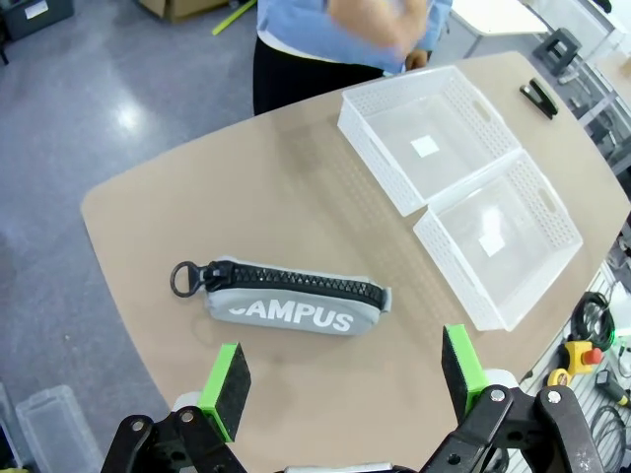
What's the straight distance from the point at (535, 360) over to the baskets @ (454, 281)? Give it in centimeters.
23
How far apart are the point at (535, 415) and the point at (77, 330) in real space, point to point? Give it in centimeters.
145
i need the depth for the baskets @ (454, 281)
Give it in centimeters.
51
Please determine how far apart the point at (440, 128) and the point at (320, 270) are. Give it in centimeters.
38
Determine whether the point at (440, 128) is positioned at a distance of less than 40 cm from the camera.
No
i need the depth for the point at (535, 360)
Give it in centimeters.
52
What is the distance between the camera and the point at (535, 415)? Give it in centimeters.
8
I want to know how far the point at (77, 330) is from the camera. Give it in centimeters.
112
